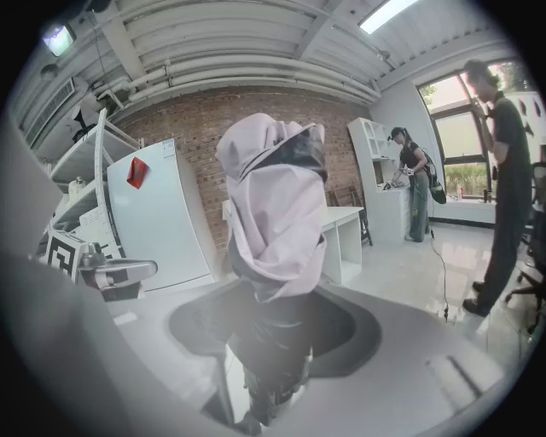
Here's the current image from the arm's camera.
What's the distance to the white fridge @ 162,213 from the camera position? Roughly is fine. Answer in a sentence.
Looking through the camera, the white fridge @ 162,213 is about 577 mm away.
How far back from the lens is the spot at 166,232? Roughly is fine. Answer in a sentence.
In this image, the depth of the spot at 166,232 is roughly 591 mm.
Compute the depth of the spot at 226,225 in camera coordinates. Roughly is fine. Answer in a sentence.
From where the picture was taken, the spot at 226,225 is about 1264 mm away.
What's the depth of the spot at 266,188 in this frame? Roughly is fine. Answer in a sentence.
In this image, the depth of the spot at 266,188 is roughly 68 mm.
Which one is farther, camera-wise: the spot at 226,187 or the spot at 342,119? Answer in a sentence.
For the spot at 226,187 versus the spot at 342,119, the deeper object is the spot at 342,119.
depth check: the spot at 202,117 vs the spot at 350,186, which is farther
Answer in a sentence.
In terms of distance to the camera, between the spot at 202,117 and the spot at 350,186 the larger belongs to the spot at 350,186.
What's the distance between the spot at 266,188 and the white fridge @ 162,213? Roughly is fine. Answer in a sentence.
The 3D distance between the spot at 266,188 and the white fridge @ 162,213 comes to 792 mm.
